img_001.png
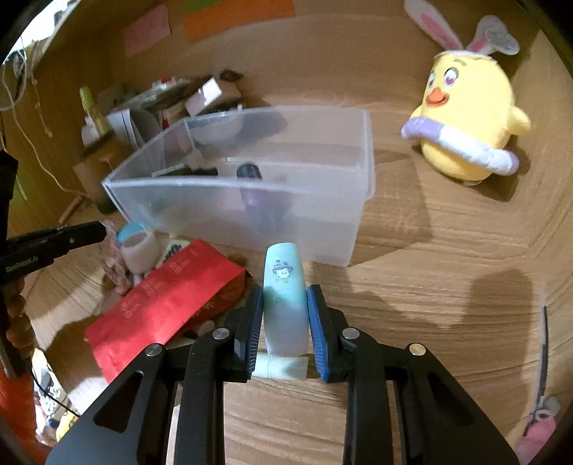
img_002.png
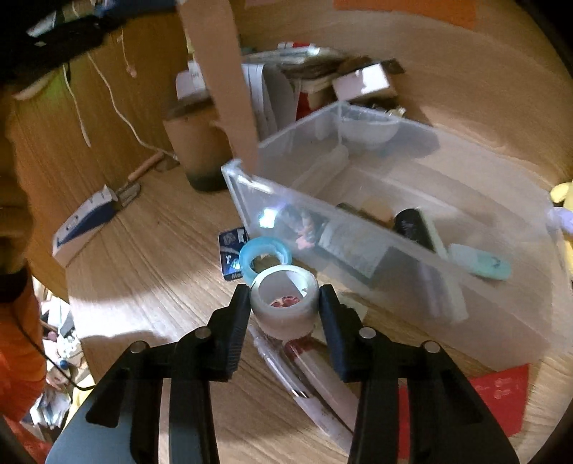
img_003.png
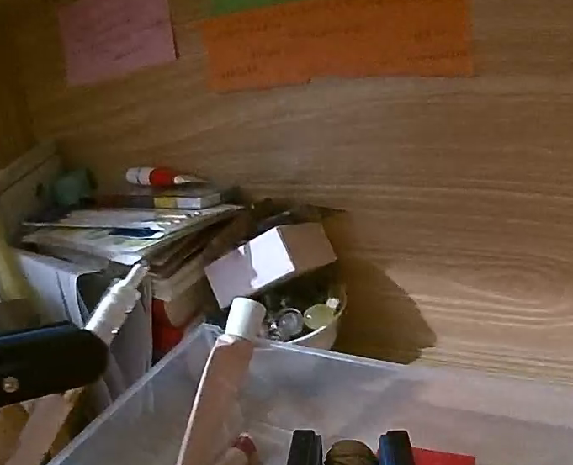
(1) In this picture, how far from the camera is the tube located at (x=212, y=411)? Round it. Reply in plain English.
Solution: Around 29 cm.
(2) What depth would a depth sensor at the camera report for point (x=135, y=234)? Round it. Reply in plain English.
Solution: 37 cm from the camera.
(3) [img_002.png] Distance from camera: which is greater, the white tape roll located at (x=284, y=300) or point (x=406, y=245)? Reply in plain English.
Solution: The white tape roll located at (x=284, y=300) is farther.
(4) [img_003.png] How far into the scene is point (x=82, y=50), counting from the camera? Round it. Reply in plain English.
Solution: The camera is 47 cm from point (x=82, y=50).
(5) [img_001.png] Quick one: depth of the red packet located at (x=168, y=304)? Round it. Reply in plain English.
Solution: About 13 cm from the camera.
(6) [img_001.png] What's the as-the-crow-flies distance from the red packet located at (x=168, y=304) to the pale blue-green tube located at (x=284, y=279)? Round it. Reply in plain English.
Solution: ~8 cm
